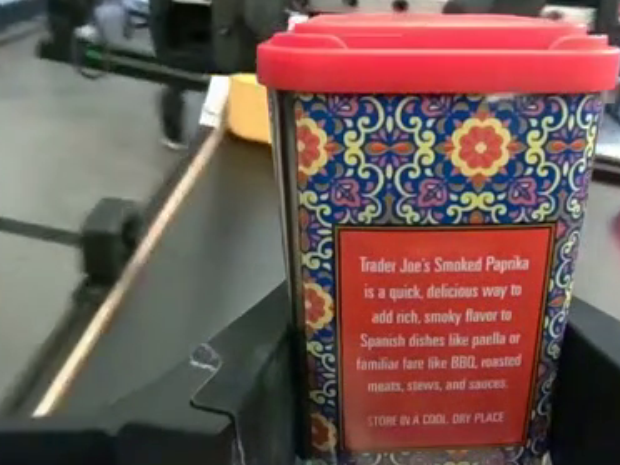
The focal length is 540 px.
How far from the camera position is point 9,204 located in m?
1.926

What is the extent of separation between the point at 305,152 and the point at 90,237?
1.228ft

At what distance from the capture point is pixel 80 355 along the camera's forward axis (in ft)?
1.237

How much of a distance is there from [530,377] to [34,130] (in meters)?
2.650

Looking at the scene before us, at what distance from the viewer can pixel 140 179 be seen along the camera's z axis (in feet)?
7.298

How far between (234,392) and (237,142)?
65.1 centimetres

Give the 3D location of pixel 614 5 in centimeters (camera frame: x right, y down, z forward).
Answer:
(11.7, -8.7, 19.3)

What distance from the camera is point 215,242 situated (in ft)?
1.654

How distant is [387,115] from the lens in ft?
0.225

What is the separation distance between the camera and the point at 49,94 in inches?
108.32

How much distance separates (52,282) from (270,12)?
5.311 ft

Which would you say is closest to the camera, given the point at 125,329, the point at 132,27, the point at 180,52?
the point at 180,52

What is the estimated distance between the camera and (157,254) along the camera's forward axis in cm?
47.8

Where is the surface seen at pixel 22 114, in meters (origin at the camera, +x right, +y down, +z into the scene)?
(-1.256, -0.524, 2.523)

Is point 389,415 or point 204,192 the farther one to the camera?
point 204,192

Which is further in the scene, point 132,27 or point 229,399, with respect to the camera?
point 132,27

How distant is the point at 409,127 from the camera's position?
2.70 inches

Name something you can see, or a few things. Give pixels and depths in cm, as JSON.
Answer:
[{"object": "upright red paprika tin", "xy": [437, 234], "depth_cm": 7.3}]
